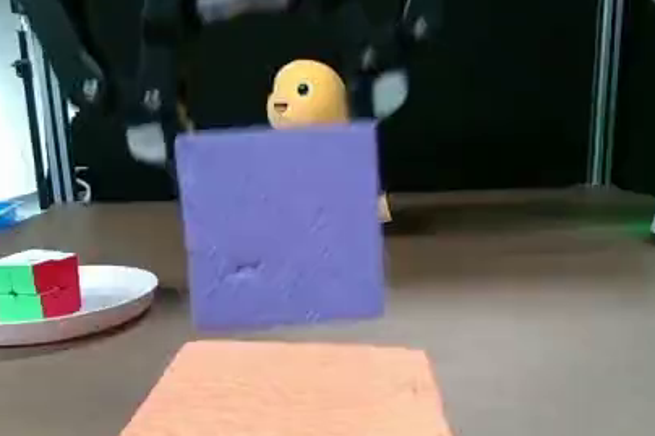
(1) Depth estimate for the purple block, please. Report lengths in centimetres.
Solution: 18.2 centimetres
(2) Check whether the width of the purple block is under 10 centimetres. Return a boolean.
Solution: true
